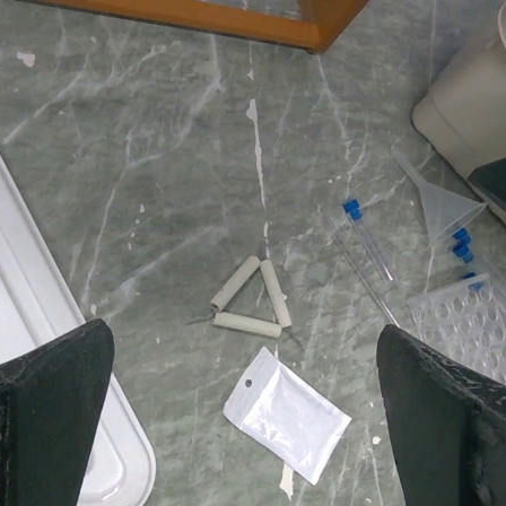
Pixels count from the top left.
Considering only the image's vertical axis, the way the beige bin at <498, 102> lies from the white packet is up.
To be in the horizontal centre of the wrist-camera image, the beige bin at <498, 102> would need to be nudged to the left.
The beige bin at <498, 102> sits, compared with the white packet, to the right in the photo.
